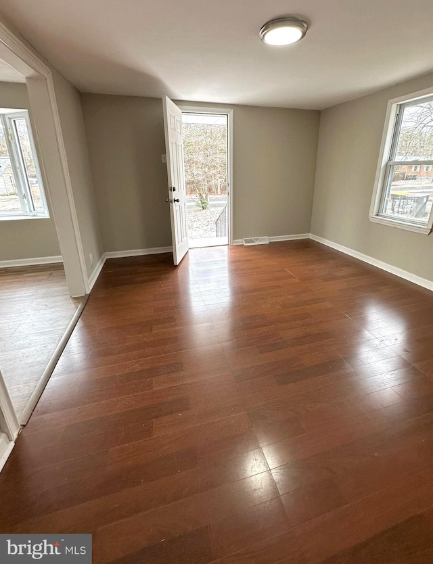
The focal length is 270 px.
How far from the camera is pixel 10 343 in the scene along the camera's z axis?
7.09 ft

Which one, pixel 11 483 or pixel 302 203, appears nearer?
pixel 11 483

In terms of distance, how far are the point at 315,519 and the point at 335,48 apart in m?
3.18

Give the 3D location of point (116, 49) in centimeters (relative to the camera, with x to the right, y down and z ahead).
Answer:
(-83, -193, 223)

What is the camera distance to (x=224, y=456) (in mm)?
1307

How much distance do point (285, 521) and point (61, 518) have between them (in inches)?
34.9

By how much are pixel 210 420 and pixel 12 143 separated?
444 cm

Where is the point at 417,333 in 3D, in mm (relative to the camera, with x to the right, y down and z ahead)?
(1680, 432, 2244)

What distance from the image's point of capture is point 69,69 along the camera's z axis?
2689mm

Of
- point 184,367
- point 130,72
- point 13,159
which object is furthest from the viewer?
point 13,159

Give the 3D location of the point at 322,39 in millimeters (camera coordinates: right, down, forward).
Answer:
(824, -1887, 2092)

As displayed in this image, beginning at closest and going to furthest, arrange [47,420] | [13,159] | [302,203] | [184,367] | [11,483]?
1. [11,483]
2. [47,420]
3. [184,367]
4. [13,159]
5. [302,203]

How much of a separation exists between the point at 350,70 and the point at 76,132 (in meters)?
3.08

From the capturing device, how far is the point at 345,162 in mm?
4152

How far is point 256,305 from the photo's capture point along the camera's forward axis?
274cm

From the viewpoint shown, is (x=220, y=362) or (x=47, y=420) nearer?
(x=47, y=420)

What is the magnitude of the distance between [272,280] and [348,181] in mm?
2168

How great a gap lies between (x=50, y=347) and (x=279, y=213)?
164 inches

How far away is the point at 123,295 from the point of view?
9.84 feet

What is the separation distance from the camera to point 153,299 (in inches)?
114

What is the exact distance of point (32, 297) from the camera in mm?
2973

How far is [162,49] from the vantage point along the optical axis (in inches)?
88.5

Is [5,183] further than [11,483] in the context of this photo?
Yes
